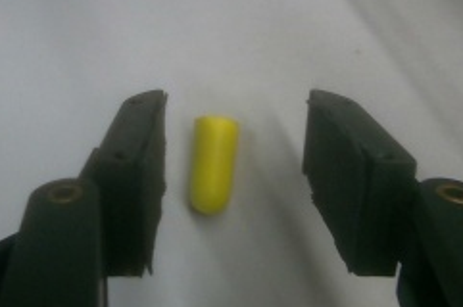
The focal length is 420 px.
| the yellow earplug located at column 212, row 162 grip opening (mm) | 11 |
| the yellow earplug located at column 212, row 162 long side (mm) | 26 |
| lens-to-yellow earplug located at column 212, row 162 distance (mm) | 108 |
